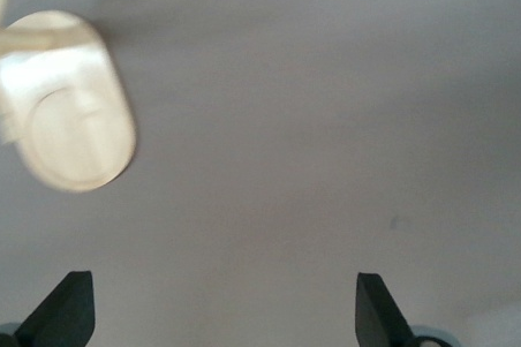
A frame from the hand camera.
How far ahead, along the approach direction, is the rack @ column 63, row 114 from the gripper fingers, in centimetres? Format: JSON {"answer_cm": 37.7}
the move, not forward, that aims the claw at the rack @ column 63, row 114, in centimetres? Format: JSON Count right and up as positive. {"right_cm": -21.8, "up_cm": 4.9}
